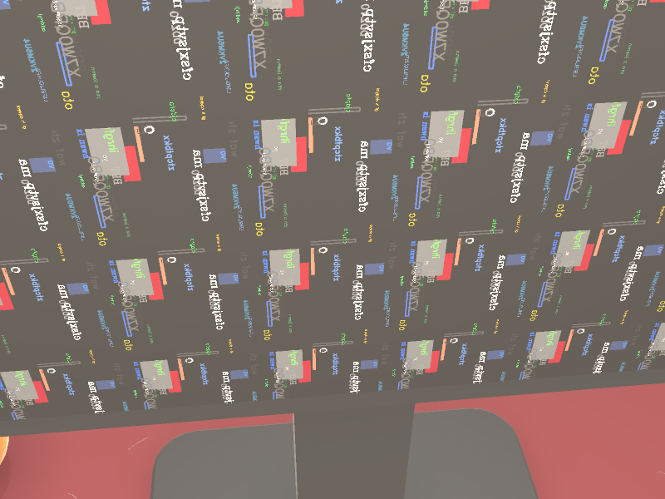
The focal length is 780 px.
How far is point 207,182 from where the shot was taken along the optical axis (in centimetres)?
25.0

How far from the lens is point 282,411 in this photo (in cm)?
33.2

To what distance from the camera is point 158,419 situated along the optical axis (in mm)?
327

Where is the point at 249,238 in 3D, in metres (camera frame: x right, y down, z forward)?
(-0.028, -0.004, 0.267)

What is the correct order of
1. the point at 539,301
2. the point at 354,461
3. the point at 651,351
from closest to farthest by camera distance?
the point at 539,301
the point at 651,351
the point at 354,461

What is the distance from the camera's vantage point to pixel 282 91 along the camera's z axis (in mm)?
232

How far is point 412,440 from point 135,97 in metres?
0.310

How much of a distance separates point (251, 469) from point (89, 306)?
21.0 centimetres

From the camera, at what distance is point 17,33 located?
212 mm

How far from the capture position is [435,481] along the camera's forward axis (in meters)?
0.450

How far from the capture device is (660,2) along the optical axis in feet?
0.740

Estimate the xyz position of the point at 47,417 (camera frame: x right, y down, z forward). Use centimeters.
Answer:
(-11.6, 6.8, 31.8)

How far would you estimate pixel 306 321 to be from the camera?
297mm

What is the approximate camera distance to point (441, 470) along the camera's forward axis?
0.456 metres

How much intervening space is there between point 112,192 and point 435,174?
10.5cm

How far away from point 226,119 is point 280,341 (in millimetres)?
101

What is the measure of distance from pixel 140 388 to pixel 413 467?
0.204m

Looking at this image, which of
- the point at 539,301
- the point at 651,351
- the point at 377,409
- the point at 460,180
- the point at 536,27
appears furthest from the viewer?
the point at 377,409

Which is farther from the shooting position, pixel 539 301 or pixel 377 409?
pixel 377 409

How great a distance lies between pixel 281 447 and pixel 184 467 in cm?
5.8

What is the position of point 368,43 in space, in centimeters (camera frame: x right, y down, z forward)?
(1.0, -5.9, 22.4)

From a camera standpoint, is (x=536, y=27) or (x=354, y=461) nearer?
(x=536, y=27)
